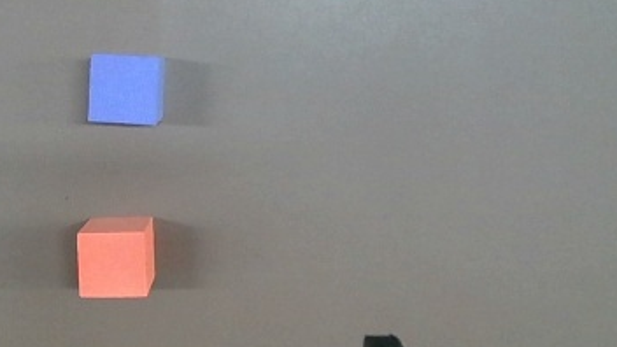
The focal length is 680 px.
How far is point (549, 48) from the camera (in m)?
0.641
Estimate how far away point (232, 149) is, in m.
0.664
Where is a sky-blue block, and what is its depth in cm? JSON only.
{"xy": [125, 83], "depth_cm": 60.2}
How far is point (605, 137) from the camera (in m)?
0.645
